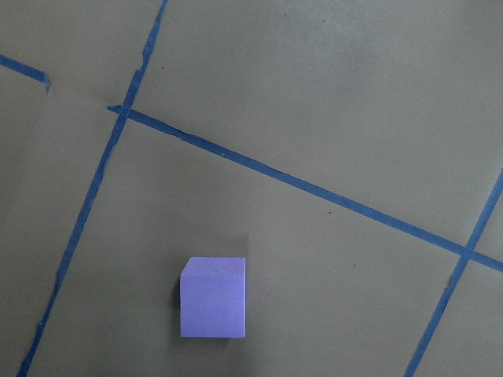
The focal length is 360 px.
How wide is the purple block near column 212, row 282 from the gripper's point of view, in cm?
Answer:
5.9
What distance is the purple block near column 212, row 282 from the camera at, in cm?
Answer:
33.6
